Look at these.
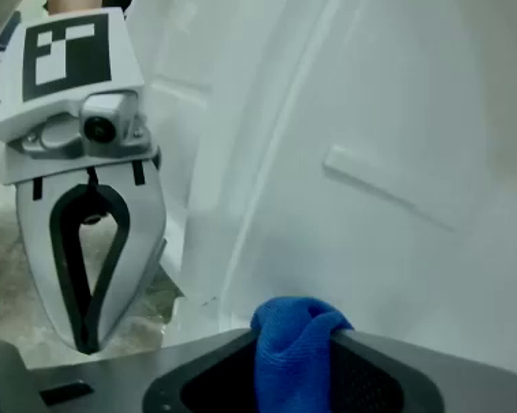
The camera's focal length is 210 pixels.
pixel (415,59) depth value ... 0.077 m
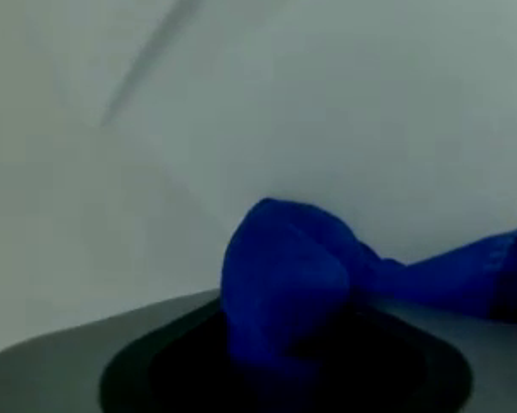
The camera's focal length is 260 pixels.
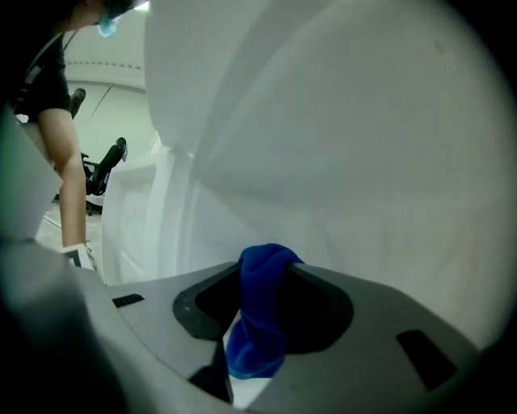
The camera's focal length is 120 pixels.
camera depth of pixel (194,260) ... 0.102 m
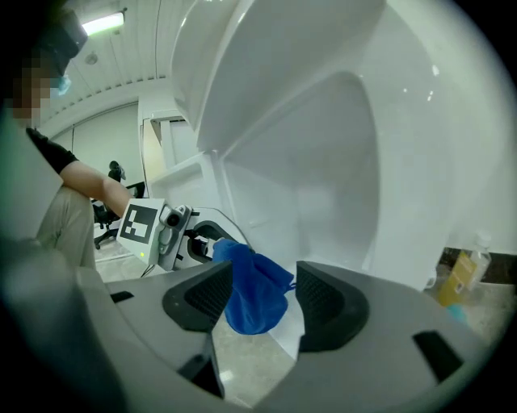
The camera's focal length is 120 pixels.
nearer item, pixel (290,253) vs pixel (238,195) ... pixel (238,195)
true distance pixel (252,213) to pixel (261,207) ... 0.023 m
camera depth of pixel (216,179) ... 0.244 m
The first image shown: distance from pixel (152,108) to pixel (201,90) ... 0.106 m
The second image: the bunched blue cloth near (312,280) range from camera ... 0.078 m
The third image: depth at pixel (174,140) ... 0.101 m
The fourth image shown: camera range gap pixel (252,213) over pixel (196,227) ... 0.105 m
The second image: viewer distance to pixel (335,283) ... 0.080 m
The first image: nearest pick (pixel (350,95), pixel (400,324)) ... pixel (350,95)
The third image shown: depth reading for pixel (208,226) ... 0.111 m
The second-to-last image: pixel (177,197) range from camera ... 0.107 m
